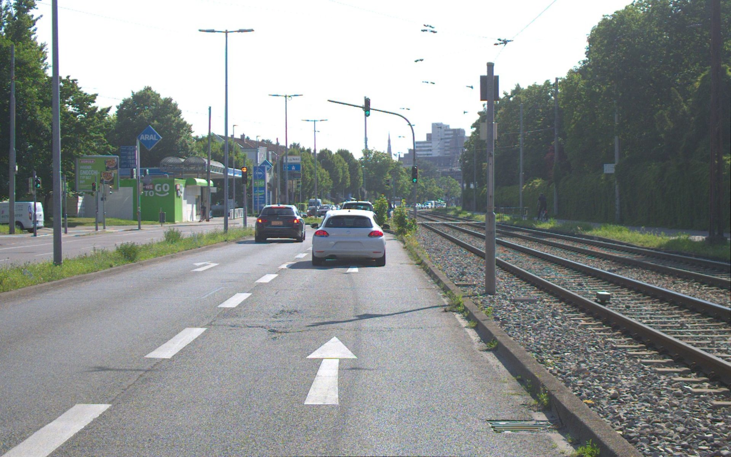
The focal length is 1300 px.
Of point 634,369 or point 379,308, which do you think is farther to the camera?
point 379,308

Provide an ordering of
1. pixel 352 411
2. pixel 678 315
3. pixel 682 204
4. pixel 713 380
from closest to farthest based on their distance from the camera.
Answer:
pixel 352 411 < pixel 713 380 < pixel 678 315 < pixel 682 204

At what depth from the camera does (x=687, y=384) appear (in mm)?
10535

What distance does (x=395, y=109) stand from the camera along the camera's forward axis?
6225 cm

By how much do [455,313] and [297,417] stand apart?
27.9 feet

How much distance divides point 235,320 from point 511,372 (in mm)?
5752

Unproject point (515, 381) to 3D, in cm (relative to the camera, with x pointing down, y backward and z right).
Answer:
(135, -1124, 131)

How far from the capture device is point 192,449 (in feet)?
26.9

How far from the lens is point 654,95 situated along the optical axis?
68.3m

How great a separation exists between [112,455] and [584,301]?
12035 mm

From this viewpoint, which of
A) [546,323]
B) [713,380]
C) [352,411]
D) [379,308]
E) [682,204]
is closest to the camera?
[352,411]

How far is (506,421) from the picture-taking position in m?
9.30

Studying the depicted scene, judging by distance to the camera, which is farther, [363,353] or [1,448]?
[363,353]

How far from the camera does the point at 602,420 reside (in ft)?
28.1

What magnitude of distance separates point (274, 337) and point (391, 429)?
5880mm

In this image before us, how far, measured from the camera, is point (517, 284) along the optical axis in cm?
2336

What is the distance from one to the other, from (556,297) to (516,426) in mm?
11098

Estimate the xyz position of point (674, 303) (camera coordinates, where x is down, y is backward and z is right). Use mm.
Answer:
(1178, -19335, 4623)

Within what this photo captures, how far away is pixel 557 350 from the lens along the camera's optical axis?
43.8 ft

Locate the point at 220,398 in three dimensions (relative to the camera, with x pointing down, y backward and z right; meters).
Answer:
(1.37, -10.34, -1.13)

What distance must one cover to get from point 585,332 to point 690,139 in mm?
44511

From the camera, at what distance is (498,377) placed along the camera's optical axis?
11607 millimetres

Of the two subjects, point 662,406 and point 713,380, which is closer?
point 662,406
